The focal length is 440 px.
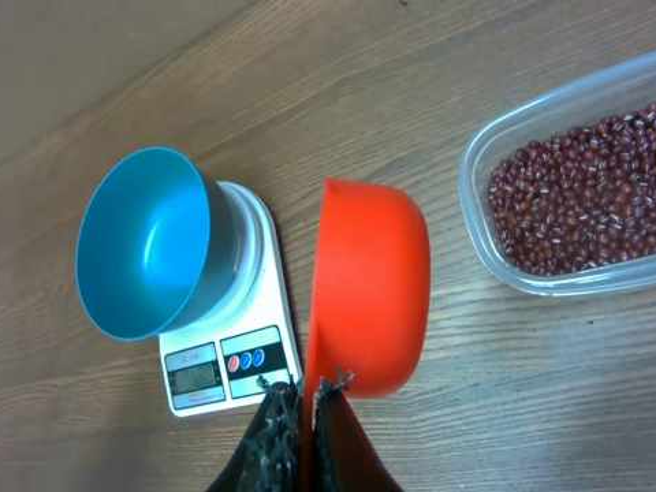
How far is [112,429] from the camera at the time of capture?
0.49 m

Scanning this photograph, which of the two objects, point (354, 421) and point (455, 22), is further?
point (455, 22)

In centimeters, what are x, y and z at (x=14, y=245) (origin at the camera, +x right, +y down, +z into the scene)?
(-47.6, -0.1, 65.5)

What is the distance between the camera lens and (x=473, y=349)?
0.33 metres

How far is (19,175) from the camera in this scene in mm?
686

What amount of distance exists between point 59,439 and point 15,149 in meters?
0.46

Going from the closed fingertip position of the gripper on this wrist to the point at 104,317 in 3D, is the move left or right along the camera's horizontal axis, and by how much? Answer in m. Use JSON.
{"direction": "left", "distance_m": 0.195}

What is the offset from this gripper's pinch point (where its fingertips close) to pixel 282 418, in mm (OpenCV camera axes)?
(-5, -6, -21)

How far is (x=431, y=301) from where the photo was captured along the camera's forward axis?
35.2 centimetres

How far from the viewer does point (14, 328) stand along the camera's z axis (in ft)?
2.02

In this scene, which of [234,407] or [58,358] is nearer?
[234,407]

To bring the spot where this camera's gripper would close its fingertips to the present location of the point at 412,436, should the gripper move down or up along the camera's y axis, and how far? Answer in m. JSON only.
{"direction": "down", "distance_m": 0.111}

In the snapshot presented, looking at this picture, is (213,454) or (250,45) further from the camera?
(250,45)

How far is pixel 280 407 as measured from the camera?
0.08 m

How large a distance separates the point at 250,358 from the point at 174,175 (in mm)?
182

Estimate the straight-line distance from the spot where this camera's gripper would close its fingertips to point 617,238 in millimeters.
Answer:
241

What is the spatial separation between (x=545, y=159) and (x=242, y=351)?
289 millimetres

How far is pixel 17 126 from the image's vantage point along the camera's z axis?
646 millimetres

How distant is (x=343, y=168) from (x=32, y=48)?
422 mm

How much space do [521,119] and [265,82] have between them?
0.948ft

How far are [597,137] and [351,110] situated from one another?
8.24 inches

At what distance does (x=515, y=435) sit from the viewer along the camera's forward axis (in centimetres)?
30.8

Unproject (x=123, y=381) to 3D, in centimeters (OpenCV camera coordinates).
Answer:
(-23.0, 15.3, 49.2)

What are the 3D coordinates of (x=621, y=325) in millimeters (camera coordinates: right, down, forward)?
(191, 52, 292)

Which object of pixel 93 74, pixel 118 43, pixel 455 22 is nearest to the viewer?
pixel 455 22

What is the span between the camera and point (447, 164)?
36.6 centimetres

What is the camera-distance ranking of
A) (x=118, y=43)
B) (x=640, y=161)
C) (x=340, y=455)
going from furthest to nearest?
1. (x=118, y=43)
2. (x=640, y=161)
3. (x=340, y=455)
